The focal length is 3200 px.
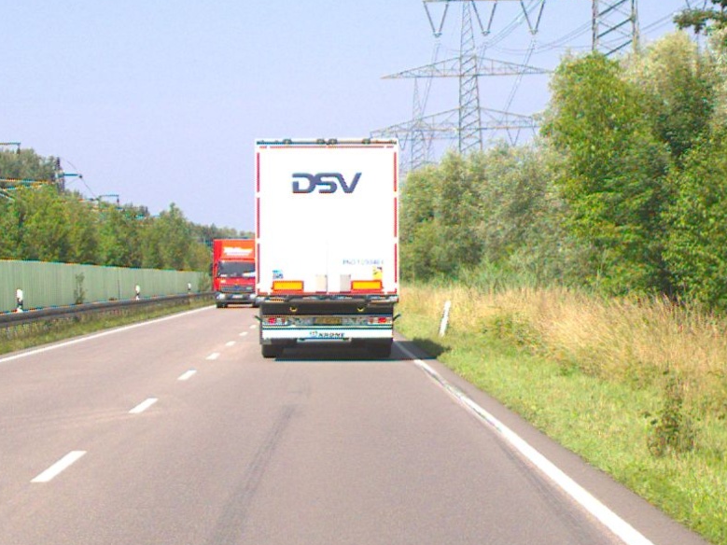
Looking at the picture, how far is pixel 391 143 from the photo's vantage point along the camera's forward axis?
56.2 metres

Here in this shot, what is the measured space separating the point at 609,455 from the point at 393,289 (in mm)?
29951

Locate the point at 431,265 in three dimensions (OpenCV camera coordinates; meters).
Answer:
(1.18, -0.12, 55.87)

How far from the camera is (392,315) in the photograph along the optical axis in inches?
2222

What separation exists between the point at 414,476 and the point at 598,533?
5479mm

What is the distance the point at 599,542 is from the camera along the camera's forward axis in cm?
1791

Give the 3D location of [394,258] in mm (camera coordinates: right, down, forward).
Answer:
(534, -249, 56123)

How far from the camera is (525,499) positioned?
21.3 m

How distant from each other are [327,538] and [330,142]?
125 ft

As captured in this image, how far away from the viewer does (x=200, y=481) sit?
23.2 meters

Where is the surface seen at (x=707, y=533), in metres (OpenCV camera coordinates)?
(2.00, 1.51, 18.57)

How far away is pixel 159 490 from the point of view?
72.4 feet

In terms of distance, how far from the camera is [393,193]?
2211 inches

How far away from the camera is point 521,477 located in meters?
23.9

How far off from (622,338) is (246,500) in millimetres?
24570

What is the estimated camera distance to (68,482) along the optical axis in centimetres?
2316
